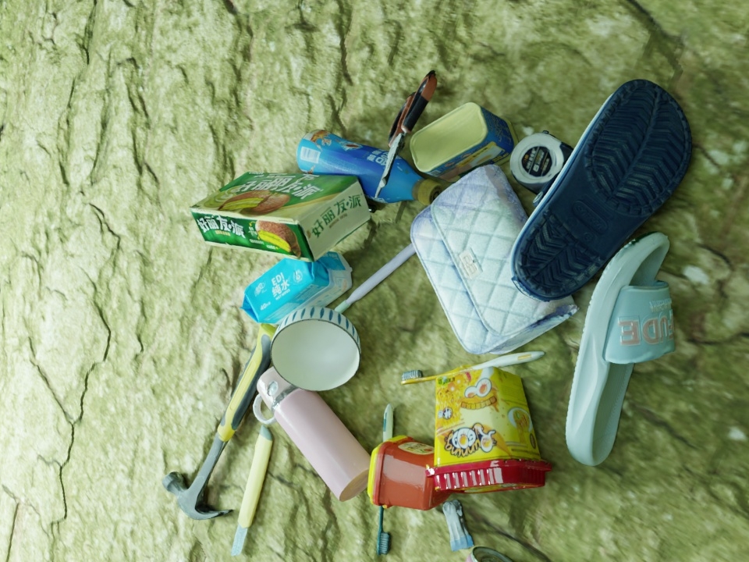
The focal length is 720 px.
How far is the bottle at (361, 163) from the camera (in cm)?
91.5
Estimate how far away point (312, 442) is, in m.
0.911
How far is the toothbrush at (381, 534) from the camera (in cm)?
90.5
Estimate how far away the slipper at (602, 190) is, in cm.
74.2
